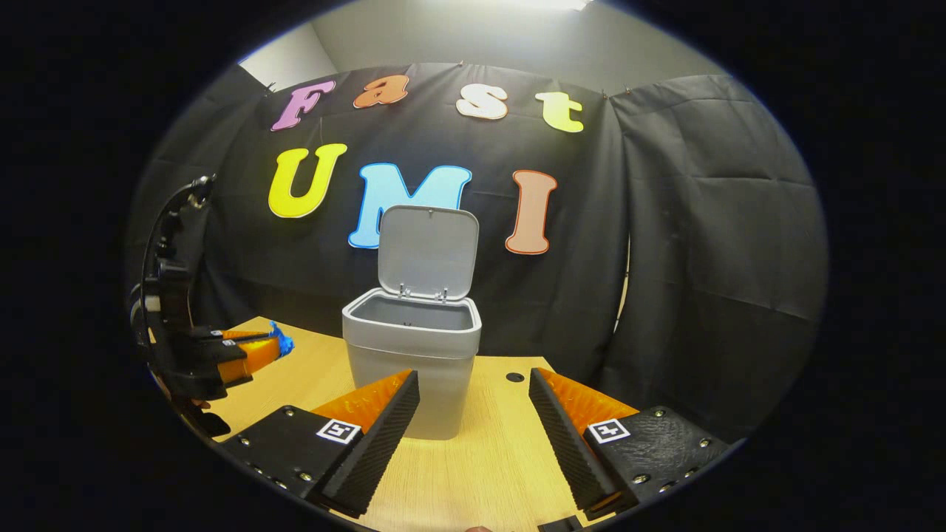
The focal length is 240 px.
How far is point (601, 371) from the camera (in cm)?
73.3
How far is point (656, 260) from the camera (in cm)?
57.8
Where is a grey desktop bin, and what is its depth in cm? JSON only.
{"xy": [425, 289], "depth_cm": 47.8}
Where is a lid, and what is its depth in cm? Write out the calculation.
Location: (429, 239)
Edges: (378, 248), (475, 256)
Size in the image = sqrt((475 - 378)^2 + (256 - 248)^2) = 97 px
True size ≈ 19.5 cm
Depth = focal length * true size / size in the image = 240 * 19.5 / 97 = 48.2 cm
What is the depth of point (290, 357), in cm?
46.5
